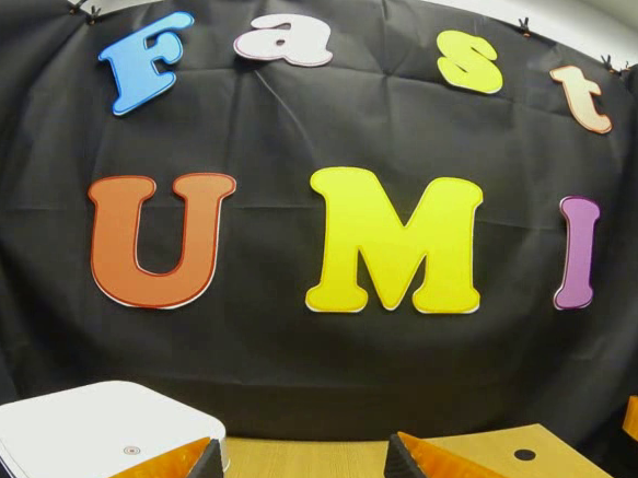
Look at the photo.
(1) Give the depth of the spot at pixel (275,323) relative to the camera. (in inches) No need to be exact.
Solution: 23 in
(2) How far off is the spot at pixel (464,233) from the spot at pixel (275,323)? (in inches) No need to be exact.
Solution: 16 in
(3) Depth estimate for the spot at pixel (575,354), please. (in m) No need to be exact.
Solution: 0.62 m
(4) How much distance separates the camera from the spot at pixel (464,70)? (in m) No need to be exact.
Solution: 0.72 m
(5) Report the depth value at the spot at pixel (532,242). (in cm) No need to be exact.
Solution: 65 cm
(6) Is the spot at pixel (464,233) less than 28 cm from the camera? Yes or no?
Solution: No
